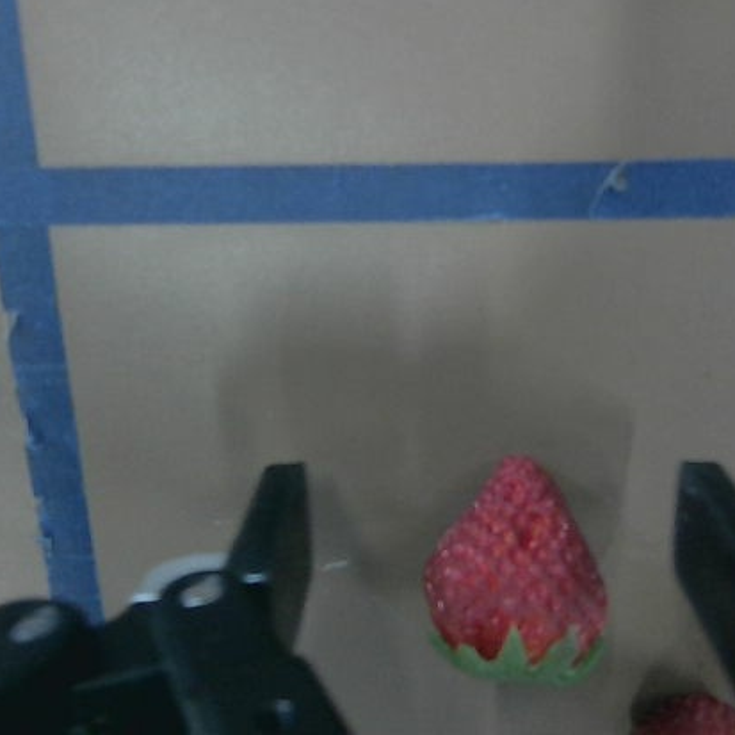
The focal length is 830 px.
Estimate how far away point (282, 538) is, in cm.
12.6
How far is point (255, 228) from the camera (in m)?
0.14
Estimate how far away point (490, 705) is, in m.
0.17
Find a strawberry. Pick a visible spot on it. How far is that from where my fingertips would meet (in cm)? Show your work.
Where the fingertips would meet: at (492, 506), depth ≈ 15.9 cm
Strawberry: at (515, 588), depth ≈ 13.4 cm
Ahead = object depth − fingertip depth = 13.4 − 15.9 = -2.5 cm
Right of the fingertips ≈ 0.2 cm
Down from the fingertips ≈ 0.7 cm
Total distance = √(ahead² + right² + down²) = √((-2.5)² + 0.2² + 0.7²) = 2.6 cm
